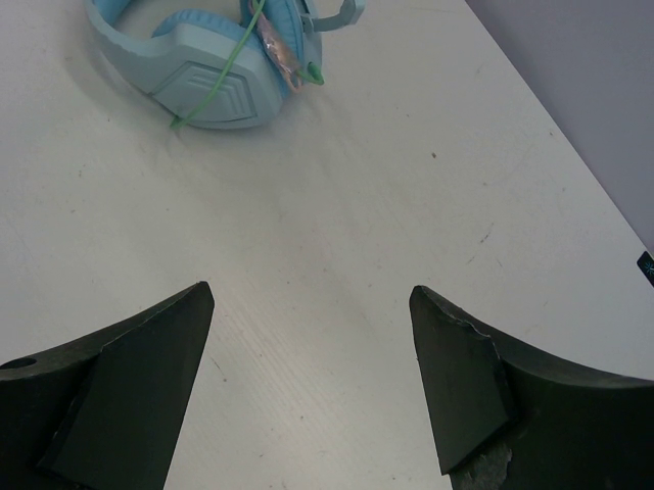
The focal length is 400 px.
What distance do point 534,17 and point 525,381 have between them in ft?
1.967

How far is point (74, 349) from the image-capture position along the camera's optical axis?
84 mm

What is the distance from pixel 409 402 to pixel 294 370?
0.116 meters

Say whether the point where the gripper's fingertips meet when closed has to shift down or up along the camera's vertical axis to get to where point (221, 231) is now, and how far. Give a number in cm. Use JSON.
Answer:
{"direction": "up", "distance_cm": 3.4}

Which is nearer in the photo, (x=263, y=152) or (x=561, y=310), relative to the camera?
(x=263, y=152)

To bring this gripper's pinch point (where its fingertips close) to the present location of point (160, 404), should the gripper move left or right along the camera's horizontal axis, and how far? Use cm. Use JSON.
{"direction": "left", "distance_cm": 3.8}

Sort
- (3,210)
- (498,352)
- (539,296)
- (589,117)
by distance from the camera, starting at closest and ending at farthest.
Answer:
(498,352), (3,210), (539,296), (589,117)

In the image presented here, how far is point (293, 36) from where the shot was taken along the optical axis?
12.82 inches

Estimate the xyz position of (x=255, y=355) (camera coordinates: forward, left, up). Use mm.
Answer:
(341, 61, -89)

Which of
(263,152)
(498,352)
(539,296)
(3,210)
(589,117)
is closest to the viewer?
(498,352)

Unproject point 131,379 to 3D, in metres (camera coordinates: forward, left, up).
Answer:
(0.088, 0.044, -0.029)

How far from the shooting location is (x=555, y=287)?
475 mm

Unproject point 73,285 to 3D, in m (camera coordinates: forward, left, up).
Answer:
(0.309, 0.199, -0.027)

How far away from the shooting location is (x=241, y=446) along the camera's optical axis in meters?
0.319

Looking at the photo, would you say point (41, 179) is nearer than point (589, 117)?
Yes

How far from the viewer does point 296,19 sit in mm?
325

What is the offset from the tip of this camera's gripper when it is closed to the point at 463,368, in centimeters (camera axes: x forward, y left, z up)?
(-5.5, -3.9, -1.1)

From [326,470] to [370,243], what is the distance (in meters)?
0.210

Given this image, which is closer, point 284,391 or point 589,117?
point 284,391

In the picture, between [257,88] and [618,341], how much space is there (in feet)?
1.668

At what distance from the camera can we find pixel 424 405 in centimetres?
38.0

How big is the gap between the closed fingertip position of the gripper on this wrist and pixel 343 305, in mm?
233

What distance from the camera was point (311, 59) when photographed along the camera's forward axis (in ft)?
1.148

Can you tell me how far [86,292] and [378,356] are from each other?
0.256m

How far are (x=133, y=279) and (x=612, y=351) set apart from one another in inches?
21.09

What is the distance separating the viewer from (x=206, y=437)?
1.026 ft

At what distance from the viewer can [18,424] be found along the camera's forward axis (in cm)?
5.7
